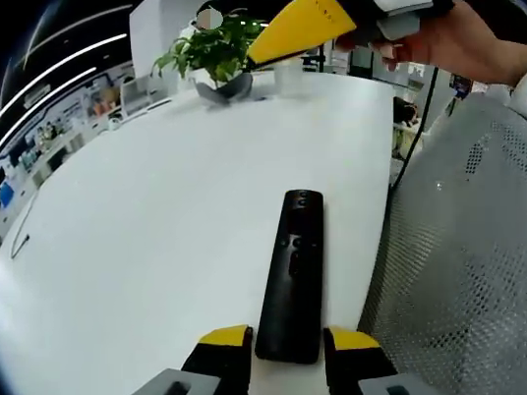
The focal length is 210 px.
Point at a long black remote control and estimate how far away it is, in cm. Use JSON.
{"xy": [290, 326], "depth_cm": 10.5}
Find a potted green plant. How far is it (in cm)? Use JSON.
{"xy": [215, 56], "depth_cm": 43.5}
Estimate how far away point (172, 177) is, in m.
0.255
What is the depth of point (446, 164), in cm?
14.8
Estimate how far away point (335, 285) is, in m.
0.148
